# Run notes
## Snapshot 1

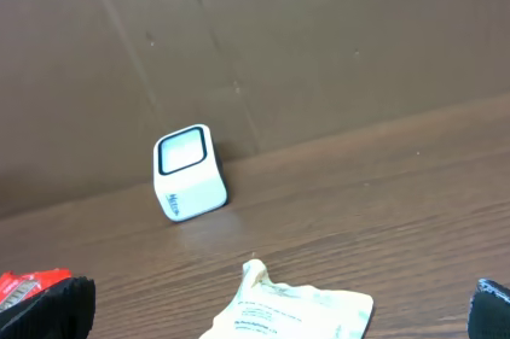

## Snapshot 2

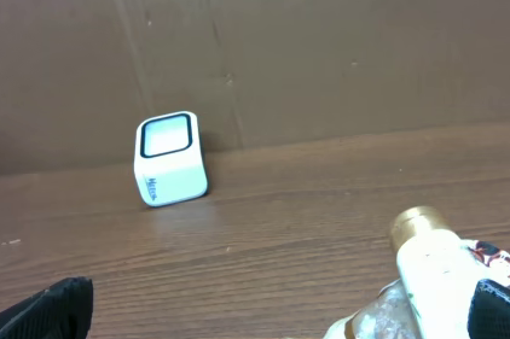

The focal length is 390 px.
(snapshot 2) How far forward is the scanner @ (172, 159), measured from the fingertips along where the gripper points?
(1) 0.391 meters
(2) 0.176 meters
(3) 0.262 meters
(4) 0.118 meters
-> 1
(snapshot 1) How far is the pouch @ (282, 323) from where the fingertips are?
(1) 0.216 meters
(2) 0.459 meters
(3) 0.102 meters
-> 1
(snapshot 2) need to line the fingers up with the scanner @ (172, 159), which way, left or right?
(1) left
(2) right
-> 1
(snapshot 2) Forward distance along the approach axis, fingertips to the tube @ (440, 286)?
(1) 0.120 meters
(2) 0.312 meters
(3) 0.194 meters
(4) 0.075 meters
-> 1
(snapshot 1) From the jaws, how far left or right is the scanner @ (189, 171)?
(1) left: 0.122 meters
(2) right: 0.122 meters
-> 1
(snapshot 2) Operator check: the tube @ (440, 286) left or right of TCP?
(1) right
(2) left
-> 1
